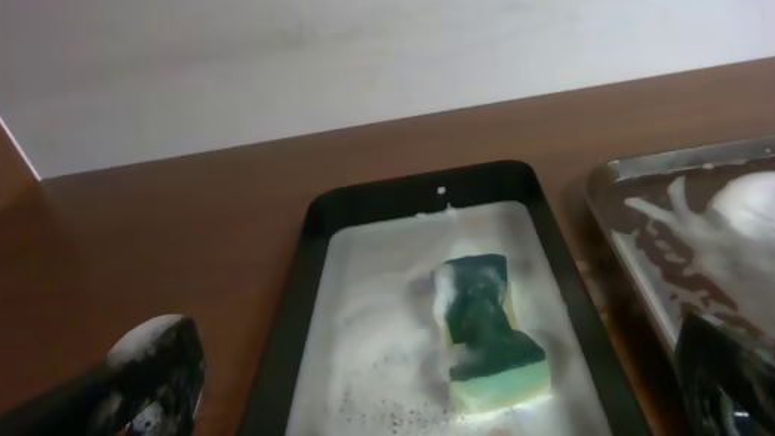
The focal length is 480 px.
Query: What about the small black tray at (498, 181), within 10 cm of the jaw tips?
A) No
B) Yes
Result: A
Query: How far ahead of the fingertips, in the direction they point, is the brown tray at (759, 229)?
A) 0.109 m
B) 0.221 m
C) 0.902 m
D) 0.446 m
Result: B
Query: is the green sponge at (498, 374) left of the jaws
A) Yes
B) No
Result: B
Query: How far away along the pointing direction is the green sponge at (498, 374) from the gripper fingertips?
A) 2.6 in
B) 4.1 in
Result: B
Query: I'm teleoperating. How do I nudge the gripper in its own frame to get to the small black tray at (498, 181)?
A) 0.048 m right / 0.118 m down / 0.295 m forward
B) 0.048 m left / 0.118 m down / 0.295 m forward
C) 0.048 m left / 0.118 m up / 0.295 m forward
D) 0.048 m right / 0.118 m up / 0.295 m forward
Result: A
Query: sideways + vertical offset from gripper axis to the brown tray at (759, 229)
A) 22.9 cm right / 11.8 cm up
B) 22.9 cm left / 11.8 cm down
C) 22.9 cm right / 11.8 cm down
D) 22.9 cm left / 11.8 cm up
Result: C
